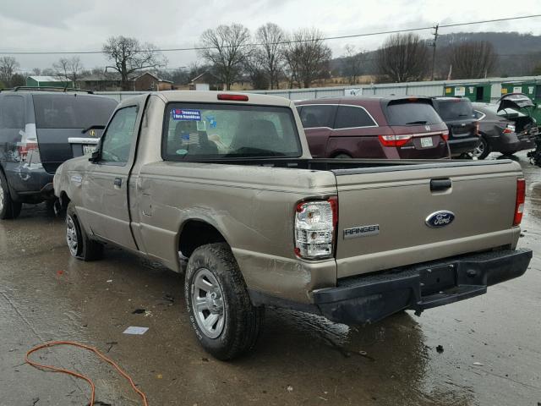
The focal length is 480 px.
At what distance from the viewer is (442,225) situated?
307 centimetres

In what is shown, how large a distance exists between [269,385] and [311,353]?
0.54m

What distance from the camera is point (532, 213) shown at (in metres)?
7.92

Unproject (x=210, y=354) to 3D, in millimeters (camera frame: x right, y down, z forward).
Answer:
(-429, 1092, 3461)

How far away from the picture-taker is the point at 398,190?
2.84 meters

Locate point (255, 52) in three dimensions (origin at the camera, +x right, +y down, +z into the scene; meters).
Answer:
(-2.21, -22.38, 71.75)

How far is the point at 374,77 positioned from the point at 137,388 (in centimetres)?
7111

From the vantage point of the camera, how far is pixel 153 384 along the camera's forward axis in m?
3.14

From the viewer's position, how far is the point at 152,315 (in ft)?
14.0

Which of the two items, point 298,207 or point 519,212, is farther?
point 519,212

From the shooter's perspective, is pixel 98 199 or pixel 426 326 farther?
pixel 98 199

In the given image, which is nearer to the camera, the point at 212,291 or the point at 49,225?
the point at 212,291

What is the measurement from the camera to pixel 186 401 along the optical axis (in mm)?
2951

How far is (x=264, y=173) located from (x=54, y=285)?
127 inches

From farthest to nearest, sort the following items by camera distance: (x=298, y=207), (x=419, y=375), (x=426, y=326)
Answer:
1. (x=426, y=326)
2. (x=419, y=375)
3. (x=298, y=207)

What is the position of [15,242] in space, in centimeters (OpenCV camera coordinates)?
(-354, 55, 669)

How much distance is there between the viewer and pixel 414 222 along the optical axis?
9.64ft

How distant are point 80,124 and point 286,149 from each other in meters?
4.32

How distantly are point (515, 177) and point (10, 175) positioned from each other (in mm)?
6914

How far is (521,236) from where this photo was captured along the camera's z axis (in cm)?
659

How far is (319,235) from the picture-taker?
2.61 meters

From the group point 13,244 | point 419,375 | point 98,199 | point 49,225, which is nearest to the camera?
point 419,375

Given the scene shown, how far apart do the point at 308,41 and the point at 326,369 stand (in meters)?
74.3
